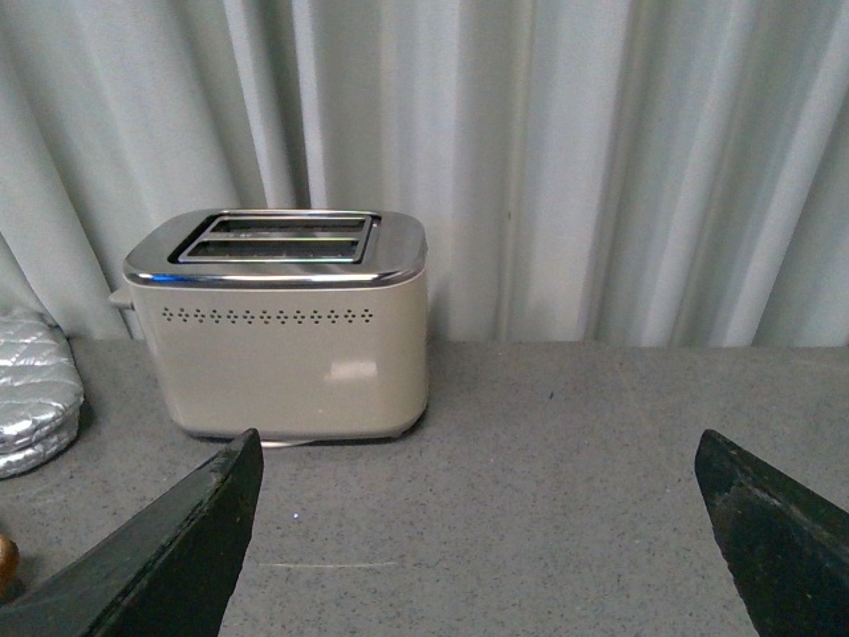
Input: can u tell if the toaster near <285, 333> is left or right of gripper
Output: left
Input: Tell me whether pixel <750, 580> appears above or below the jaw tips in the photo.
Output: below
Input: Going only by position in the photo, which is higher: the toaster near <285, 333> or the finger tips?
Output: the toaster near <285, 333>
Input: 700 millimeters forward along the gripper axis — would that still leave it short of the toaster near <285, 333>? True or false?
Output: false
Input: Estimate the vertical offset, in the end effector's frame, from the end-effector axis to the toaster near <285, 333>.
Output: 148 millimeters down
